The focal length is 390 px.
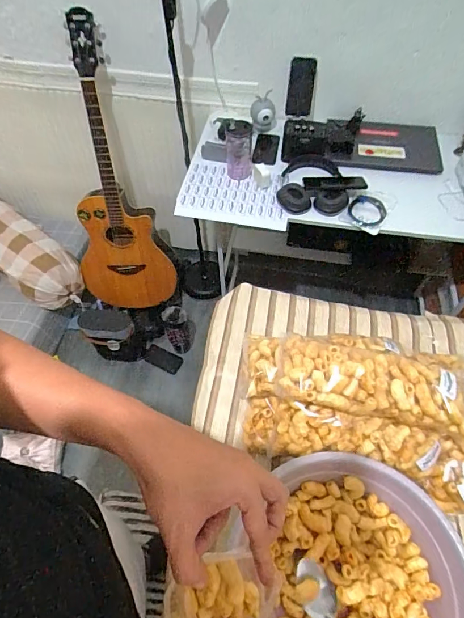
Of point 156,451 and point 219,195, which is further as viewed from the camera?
point 219,195

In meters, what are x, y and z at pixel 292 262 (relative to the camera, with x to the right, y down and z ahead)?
(0.260, -0.197, 1.666)

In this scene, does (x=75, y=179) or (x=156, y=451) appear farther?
(x=75, y=179)

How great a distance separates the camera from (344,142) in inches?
45.00

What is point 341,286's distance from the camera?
176.6cm

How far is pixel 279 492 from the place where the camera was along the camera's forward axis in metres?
0.364

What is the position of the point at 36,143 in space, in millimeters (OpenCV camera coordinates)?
(-761, -644, 1522)

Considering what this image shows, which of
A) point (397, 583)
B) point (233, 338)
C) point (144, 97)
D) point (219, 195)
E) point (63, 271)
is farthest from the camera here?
point (63, 271)

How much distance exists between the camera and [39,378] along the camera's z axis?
0.340 meters

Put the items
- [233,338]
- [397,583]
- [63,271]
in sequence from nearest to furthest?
1. [397,583]
2. [233,338]
3. [63,271]

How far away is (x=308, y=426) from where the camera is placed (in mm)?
570

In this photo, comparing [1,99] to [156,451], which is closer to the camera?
[156,451]

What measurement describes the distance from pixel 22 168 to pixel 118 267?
63.2cm

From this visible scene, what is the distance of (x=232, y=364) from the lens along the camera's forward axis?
761mm

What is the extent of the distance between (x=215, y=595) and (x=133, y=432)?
0.193 metres

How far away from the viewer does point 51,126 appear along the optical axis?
4.632 feet

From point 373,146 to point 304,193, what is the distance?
31.0 cm

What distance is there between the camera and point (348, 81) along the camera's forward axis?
3.885ft

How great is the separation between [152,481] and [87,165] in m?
1.441

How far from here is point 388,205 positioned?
1.049m

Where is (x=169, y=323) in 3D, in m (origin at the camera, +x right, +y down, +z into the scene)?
(-0.229, 0.053, 1.426)

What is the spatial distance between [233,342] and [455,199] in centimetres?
75.5

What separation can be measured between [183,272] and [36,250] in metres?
0.656
